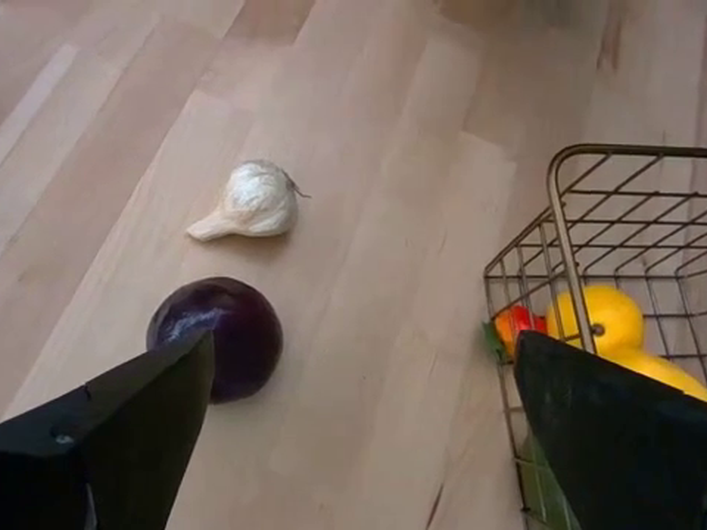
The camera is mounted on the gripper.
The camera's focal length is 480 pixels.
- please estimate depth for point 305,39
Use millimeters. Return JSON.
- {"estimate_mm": 357}
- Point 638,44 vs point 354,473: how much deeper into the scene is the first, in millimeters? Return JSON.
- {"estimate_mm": 169}
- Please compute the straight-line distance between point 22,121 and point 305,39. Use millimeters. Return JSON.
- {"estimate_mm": 204}
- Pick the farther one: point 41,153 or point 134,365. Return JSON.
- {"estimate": "point 41,153"}
